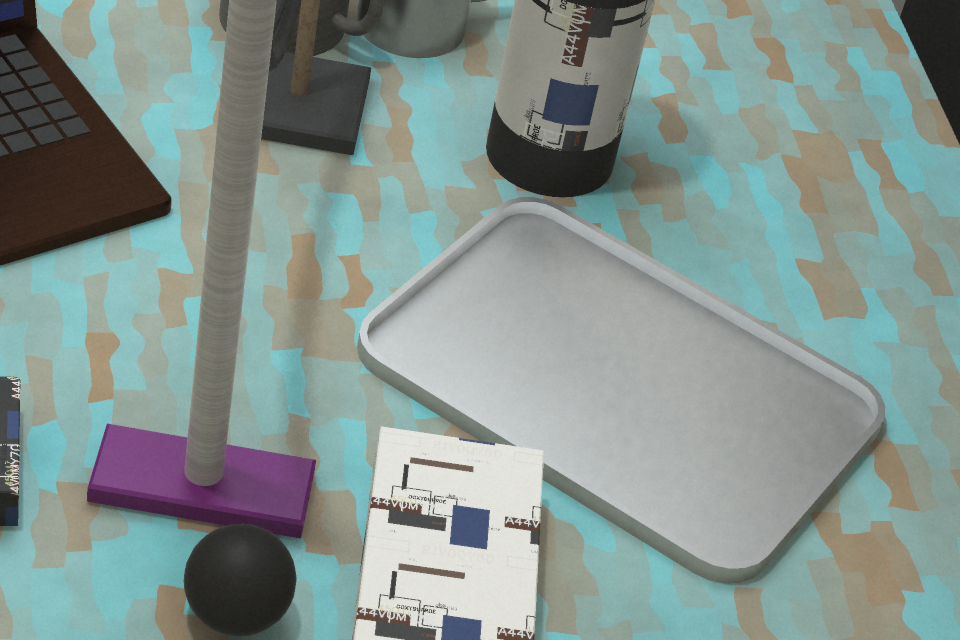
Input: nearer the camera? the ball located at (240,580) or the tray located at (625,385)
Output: The ball.
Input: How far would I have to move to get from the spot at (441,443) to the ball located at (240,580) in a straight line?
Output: 0.16 m.
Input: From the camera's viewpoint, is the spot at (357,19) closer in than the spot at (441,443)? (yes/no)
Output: No.
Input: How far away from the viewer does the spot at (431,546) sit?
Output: 1.26 m.
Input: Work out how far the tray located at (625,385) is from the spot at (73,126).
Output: 0.40 m.
